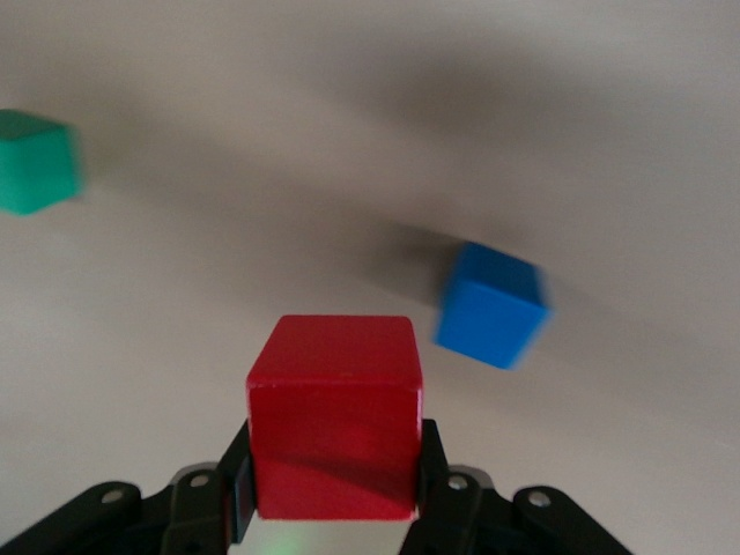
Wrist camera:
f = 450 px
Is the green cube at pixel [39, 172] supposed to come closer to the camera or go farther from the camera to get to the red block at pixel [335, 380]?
closer
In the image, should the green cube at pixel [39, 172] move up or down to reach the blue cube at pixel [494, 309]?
down
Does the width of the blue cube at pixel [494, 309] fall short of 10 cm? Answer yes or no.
yes
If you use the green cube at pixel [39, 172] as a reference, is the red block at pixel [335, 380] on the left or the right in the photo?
right
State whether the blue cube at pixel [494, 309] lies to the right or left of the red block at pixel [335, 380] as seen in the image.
right
